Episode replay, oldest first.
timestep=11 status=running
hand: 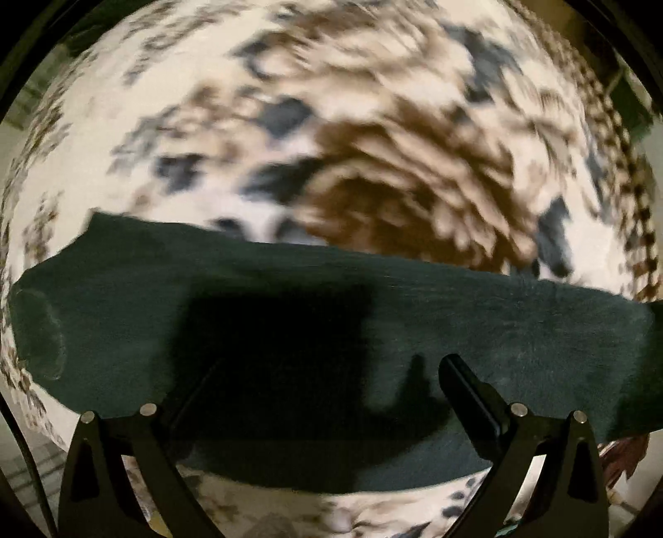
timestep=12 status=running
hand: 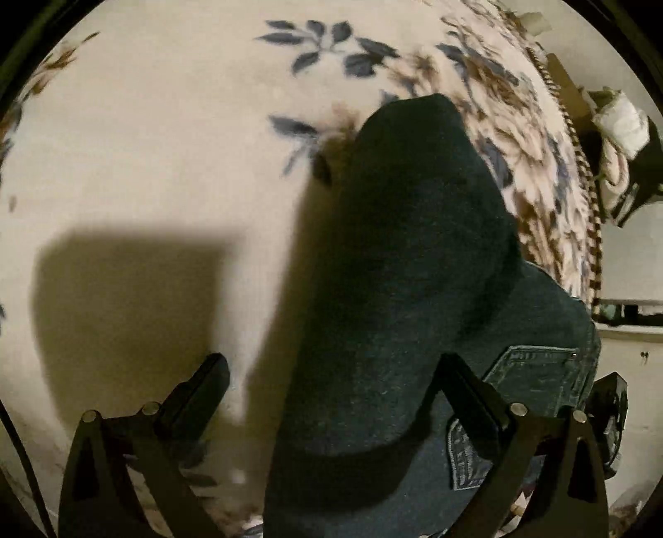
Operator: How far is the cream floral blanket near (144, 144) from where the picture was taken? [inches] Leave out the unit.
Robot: 2.7
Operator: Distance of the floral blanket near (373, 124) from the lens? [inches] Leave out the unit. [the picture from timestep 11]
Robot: 5.6
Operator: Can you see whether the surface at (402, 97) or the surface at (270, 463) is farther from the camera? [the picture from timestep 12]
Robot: surface at (402, 97)
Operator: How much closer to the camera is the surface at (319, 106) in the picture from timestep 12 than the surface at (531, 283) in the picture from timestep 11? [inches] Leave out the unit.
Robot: 1.3
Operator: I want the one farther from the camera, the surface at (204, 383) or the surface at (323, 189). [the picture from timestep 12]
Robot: surface at (323, 189)
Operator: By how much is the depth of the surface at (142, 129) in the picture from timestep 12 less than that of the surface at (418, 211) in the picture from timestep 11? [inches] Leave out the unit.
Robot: 2.7
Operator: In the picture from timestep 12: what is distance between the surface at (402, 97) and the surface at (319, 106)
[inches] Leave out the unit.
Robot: 2.3
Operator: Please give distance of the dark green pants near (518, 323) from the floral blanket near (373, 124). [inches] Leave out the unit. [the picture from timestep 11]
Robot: 6.4
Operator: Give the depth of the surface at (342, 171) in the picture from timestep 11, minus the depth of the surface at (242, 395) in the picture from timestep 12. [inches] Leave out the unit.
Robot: 2.1
